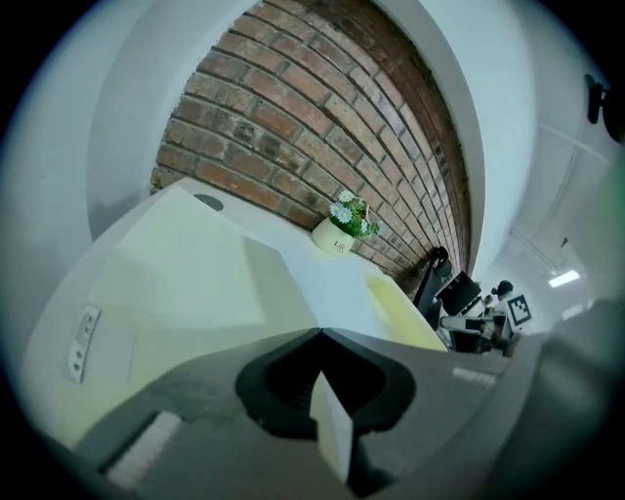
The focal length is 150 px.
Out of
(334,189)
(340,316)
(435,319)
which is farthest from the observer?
(435,319)

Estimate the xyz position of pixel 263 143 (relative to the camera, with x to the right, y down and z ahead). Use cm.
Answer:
(-12.0, -25.4, 28.5)

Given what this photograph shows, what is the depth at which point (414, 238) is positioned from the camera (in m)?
0.70

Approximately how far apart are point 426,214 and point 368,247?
0.35 metres

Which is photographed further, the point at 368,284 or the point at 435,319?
the point at 435,319

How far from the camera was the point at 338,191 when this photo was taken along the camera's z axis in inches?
16.62

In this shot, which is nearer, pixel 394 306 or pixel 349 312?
pixel 349 312

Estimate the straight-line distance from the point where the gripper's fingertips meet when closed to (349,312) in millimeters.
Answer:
172

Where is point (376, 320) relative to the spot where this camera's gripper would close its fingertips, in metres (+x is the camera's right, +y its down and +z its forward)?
(0.128, 0.098, 0.186)

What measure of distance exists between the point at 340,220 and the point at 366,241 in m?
0.29

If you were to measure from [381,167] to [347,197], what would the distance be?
20.7 cm

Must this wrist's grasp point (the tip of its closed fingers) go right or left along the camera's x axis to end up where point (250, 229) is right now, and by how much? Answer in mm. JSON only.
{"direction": "left", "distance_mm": 135}

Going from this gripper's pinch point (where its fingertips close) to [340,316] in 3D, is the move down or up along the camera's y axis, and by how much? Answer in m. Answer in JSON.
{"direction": "down", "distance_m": 0.056}

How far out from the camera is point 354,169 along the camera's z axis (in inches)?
15.42

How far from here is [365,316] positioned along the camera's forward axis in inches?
11.17

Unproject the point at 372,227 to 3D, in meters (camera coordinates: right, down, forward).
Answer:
(0.162, -0.072, 0.396)

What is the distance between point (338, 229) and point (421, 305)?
0.82 m

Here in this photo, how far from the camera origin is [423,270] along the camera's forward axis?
98.7cm

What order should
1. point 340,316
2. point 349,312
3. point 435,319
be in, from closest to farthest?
point 340,316 → point 349,312 → point 435,319

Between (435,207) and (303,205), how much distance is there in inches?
26.13

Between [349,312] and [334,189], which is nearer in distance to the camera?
[349,312]

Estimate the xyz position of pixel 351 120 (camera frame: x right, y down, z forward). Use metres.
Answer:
(0.093, -0.342, 0.301)

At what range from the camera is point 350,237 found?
1.357 ft

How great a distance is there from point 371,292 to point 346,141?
0.42m

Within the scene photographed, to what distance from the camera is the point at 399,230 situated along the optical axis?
2.036 ft

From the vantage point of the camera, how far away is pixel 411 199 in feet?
1.73

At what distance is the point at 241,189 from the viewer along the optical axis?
33.6 cm
